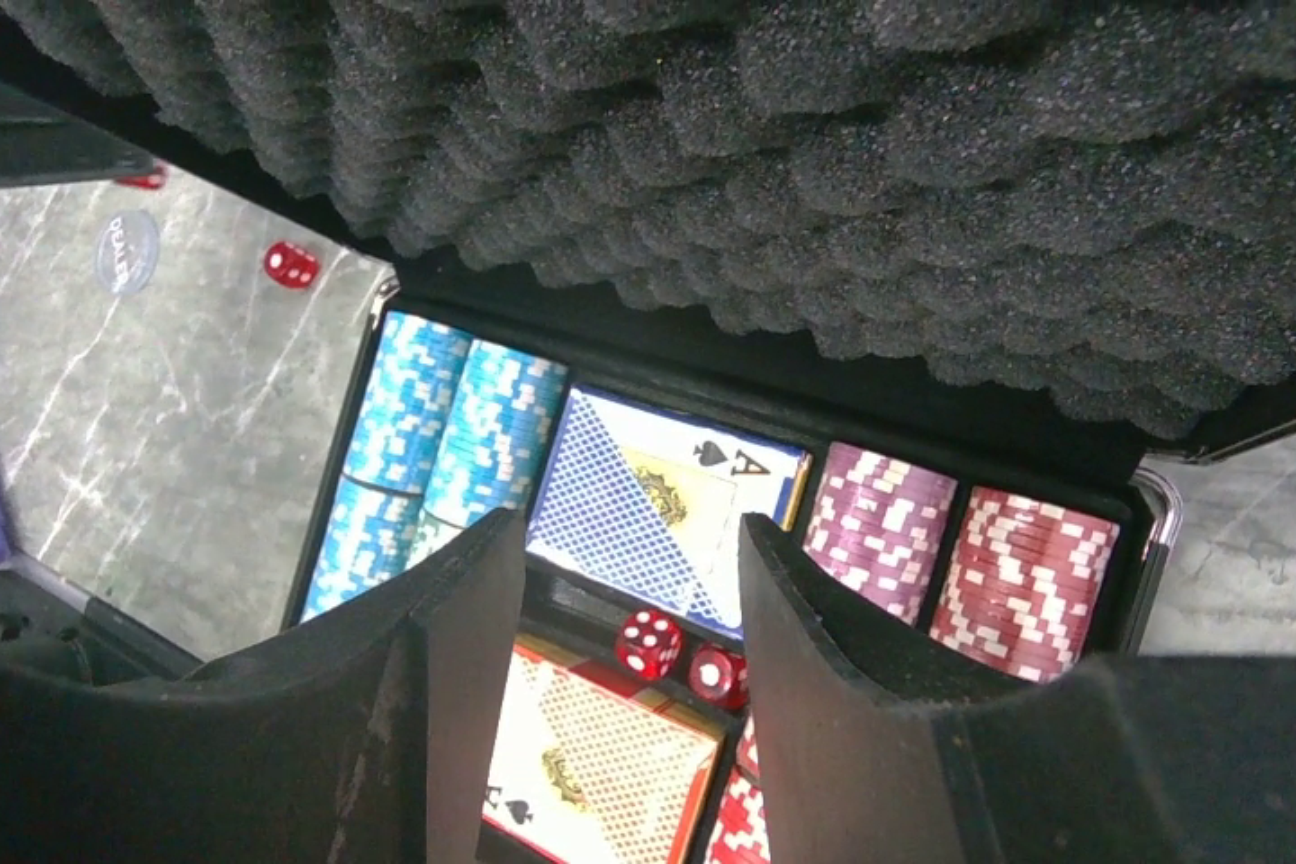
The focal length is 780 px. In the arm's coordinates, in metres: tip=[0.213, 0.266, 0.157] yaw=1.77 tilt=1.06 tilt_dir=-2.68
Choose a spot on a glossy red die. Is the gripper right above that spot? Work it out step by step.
Glossy red die: pixel (719, 670)
Spot straight below the gripper: (813, 529)
Offset right in the image ≈ -0.027 m
Offset up in the image ≈ -0.048 m
Image right, in the arm's axes = (cos(yaw), sin(yaw)) = (cos(1.77), sin(1.77)) = (-0.198, 0.980)
Image up, in the arm's axes = (-sin(yaw), cos(yaw)) = (-0.980, -0.198)
Move = offset right × image right + offset up × image up = -0.027 × (-0.198, 0.980) + (-0.048) × (-0.980, -0.198) = (0.052, -0.017) m
Goal = tip + move = (0.213, 0.266) + (0.052, -0.017) = (0.265, 0.249) m
Distance to move = √(0.052² + (-0.017)²) = 0.055 m
Lined up (within 0.02 m)? 0.055 ≥ 0.02, so no
